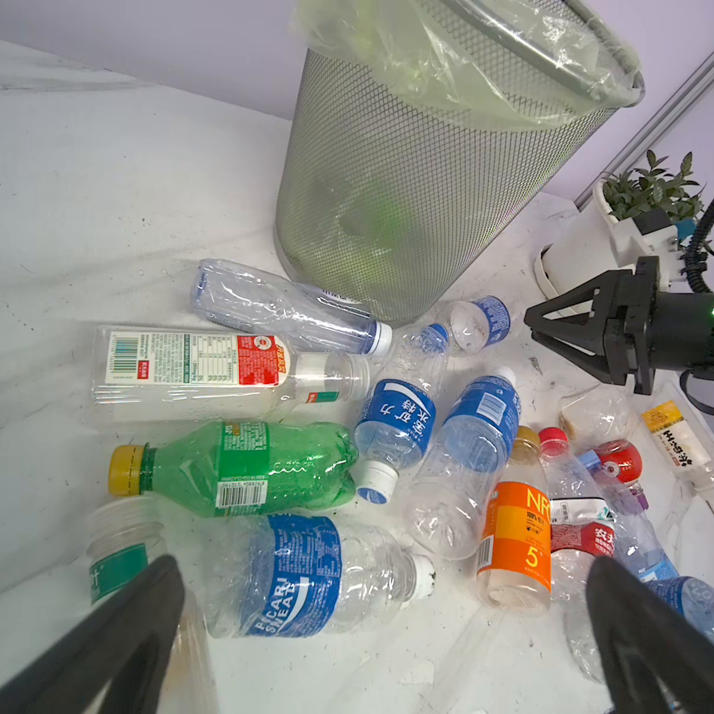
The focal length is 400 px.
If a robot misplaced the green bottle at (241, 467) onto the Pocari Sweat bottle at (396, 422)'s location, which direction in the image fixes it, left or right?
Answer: left
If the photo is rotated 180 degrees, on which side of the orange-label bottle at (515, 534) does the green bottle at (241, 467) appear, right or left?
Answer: right
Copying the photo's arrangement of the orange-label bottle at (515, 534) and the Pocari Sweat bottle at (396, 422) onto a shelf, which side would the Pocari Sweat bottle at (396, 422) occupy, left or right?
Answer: left
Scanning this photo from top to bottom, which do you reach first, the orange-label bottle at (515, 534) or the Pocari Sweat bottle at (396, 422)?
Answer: the Pocari Sweat bottle
